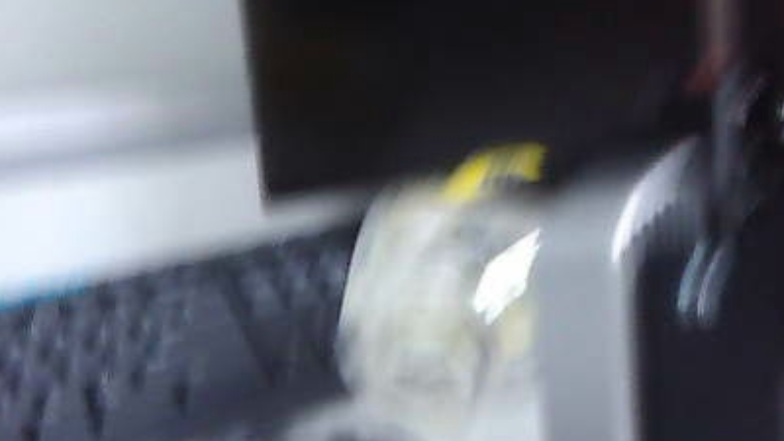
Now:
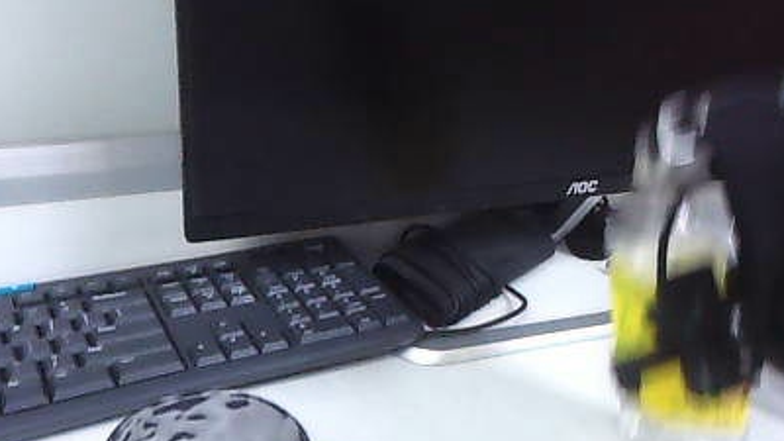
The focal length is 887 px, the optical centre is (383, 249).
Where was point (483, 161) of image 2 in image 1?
[650, 87]
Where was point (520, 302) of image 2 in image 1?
hidden
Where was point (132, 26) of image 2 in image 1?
out of view
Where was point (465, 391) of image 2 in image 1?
hidden
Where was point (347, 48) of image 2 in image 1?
out of view
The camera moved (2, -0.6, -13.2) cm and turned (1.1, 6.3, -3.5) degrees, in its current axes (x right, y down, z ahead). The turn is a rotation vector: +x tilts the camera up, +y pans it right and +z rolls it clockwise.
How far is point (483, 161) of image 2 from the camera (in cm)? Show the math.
Same point in image 1: (650, 87)
Lens distortion: small
Without the rotation = (650, 87) rotated by (-1.1, -6.3, 3.5) degrees = (555, 122)
Parallax in x = 555 − 483 = 72 px
Pixels from centre = 555 − 383 = 172 px
Depth = (focal length × move right − pixels from centre × move ahead) ÷ parallax = (887 × 2 − 172 × (-13.2)) ÷ 72 = (1774 − (-2270.4)) ÷ 72 = 4044.4 ÷ 72 = 56.2 cm
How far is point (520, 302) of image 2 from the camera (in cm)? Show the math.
Same point in image 1: hidden, so can't triangulate
Estimated depth ≈ 62.7 cm
